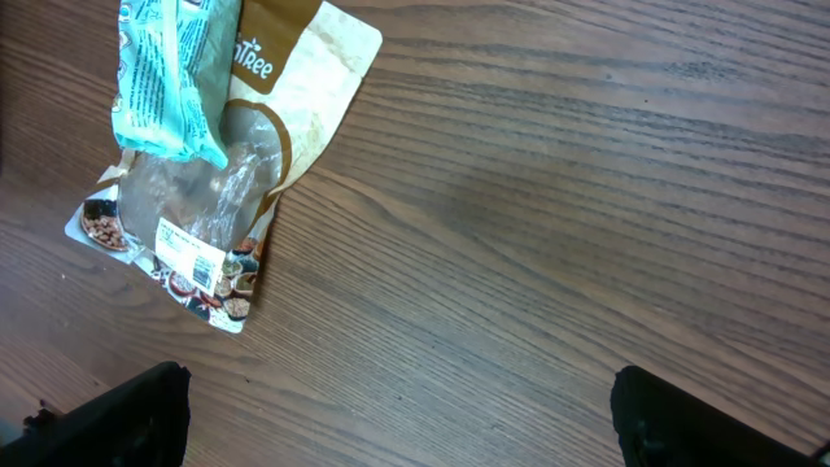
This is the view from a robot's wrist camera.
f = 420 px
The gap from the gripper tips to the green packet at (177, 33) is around 24.9 centimeters.
